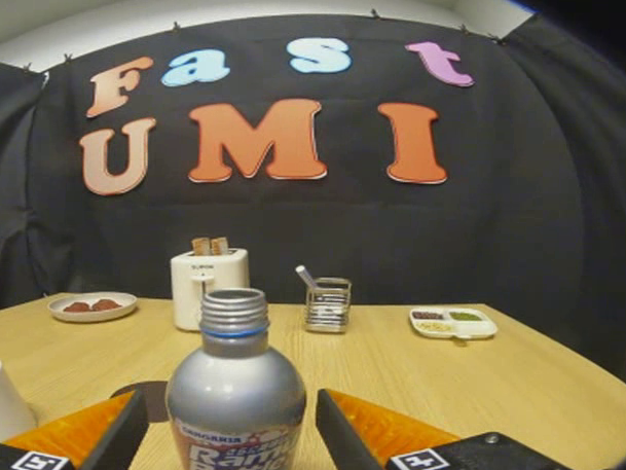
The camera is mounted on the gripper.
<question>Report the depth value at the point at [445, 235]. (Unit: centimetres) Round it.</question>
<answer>It's roughly 90 centimetres from the lens.</answer>
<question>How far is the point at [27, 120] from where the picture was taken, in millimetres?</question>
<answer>The camera is 825 millimetres from the point at [27, 120].</answer>
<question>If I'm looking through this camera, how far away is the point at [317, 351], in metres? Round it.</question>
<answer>Roughly 0.47 metres from the viewpoint.</answer>
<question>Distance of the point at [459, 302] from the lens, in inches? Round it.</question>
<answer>That's 36 inches.</answer>
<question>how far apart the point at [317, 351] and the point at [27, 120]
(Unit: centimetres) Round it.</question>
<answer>About 127 centimetres, straight-line.</answer>
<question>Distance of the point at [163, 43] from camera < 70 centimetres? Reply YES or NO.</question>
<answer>NO</answer>
